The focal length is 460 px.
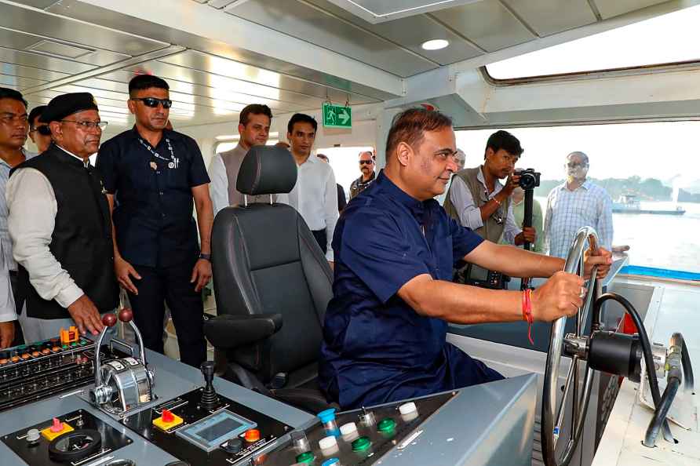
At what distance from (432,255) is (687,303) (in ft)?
3.57

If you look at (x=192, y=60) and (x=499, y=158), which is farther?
(x=192, y=60)

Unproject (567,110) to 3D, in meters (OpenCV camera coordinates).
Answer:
(1.98, -1.12, 4.20)

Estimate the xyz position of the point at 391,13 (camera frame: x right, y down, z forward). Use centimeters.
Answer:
(24, -126, 265)

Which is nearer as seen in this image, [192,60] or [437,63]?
[192,60]

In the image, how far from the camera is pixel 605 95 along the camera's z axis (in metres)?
3.99

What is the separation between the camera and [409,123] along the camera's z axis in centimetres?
145

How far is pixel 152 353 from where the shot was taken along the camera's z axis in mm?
1337

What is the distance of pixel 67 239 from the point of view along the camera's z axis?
69.8 inches

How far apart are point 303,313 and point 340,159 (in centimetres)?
473

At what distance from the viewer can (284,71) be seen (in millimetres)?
3695

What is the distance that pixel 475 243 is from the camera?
170cm

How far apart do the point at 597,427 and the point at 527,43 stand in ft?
10.0

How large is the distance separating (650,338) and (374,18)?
7.22 feet

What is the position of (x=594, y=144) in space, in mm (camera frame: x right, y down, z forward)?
(2224, -803, 4199)

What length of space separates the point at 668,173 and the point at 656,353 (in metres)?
3.54

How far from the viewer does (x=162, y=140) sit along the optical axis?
2389 mm

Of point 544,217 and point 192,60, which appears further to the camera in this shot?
point 544,217

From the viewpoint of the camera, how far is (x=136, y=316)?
92.7 inches

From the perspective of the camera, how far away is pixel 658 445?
0.89 meters

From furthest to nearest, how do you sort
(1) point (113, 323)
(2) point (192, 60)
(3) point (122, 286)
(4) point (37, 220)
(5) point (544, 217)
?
(5) point (544, 217)
(2) point (192, 60)
(3) point (122, 286)
(4) point (37, 220)
(1) point (113, 323)

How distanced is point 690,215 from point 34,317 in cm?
444

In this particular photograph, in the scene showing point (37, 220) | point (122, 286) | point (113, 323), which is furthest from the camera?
point (122, 286)
